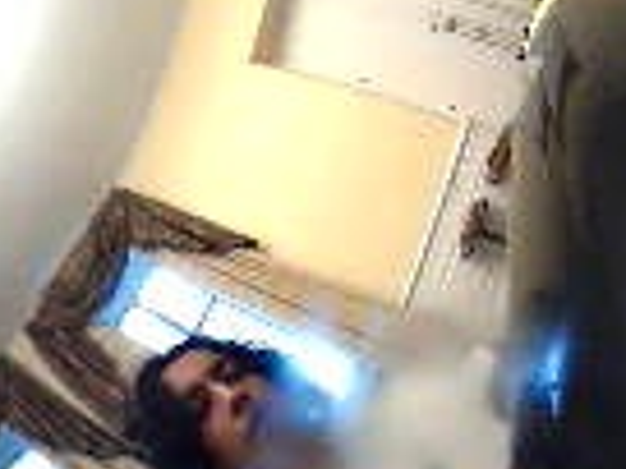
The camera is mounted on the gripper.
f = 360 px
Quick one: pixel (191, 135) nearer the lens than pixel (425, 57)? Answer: no
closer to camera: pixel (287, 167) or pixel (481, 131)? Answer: pixel (481, 131)
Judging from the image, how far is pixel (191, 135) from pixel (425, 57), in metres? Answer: 2.21 m
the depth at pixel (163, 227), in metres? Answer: 2.86 m
